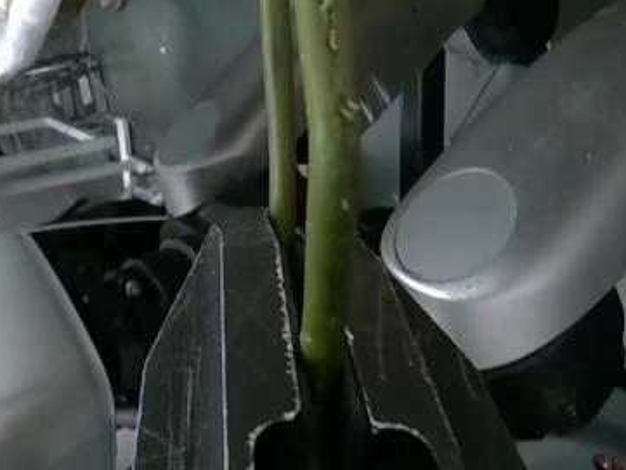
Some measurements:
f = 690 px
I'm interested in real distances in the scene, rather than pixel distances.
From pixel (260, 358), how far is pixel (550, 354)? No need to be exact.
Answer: about 26 cm
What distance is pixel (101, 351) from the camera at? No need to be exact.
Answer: about 30 cm
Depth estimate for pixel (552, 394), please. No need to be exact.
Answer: about 31 cm
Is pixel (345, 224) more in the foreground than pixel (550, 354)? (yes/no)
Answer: yes
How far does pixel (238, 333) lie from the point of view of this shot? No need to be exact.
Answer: about 7 cm
